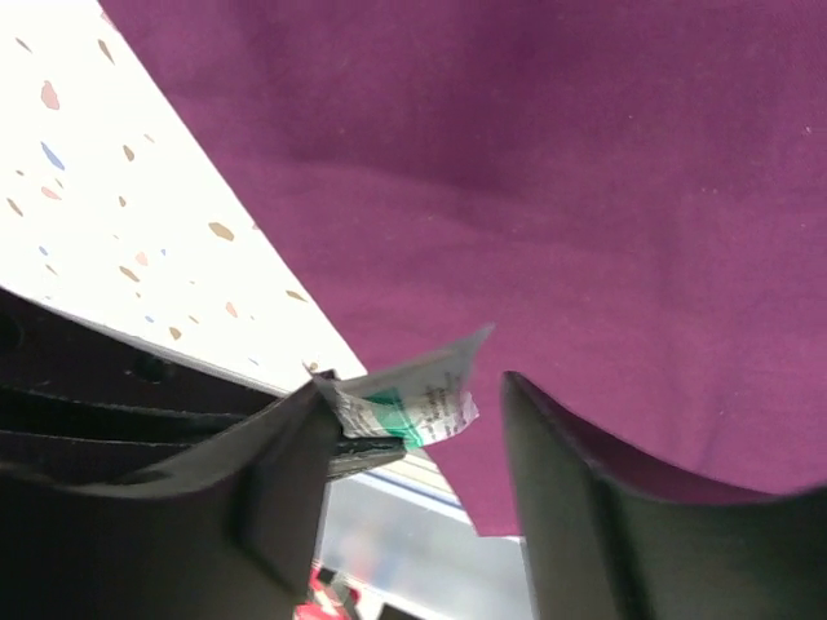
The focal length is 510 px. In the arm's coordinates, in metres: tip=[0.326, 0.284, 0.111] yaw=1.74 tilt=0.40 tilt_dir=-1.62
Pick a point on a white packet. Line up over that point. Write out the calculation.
White packet: at (418, 401)
Spot straight below the gripper: (509, 206)
Gap right in the picture: about 0.006 m, after correcting for the viewing angle (in raw pixels, the point is left of the landing spot)
Gap up in the picture: about 0.009 m, after correcting for the viewing angle (in raw pixels, the point is below the landing spot)
Picture right, in the arm's axes = (cos(yaw), sin(yaw)) = (cos(1.74), sin(1.74)) = (-0.168, 0.986)
Picture up, in the arm's axes = (-sin(yaw), cos(yaw)) = (-0.986, -0.168)
Move = gap right * picture right + gap up * picture up = 0.006 * (-0.168, 0.986) + 0.009 * (-0.986, -0.168) = (-0.010, 0.004) m
Goal = tip + move = (0.326, 0.284) + (-0.010, 0.004) = (0.316, 0.288) m
Distance to move = sqrt((-0.010)^2 + 0.004^2) = 0.011 m
Lined up before moving (within 0.02 m)? 0.011 < 0.02, so yes
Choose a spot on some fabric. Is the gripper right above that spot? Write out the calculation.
Fabric: at (592, 177)
Spot straight below the gripper: (509, 206)
Gap right in the picture: about 0.030 m
Gap up in the picture: about 0.020 m
Picture right, in the arm's axes = (cos(yaw), sin(yaw)) = (cos(1.74), sin(1.74)) = (-0.168, 0.986)
Picture up, in the arm's axes = (-sin(yaw), cos(yaw)) = (-0.986, -0.168)
Move = gap right * picture right + gap up * picture up = 0.030 * (-0.168, 0.986) + 0.020 * (-0.986, -0.168) = (-0.025, 0.026) m
Goal = tip + move = (0.326, 0.284) + (-0.025, 0.026) = (0.301, 0.310) m
Distance to move = sqrt((-0.025)^2 + 0.026^2) = 0.036 m
Lined up (within 0.02 m)? 0.036 >= 0.02, so no
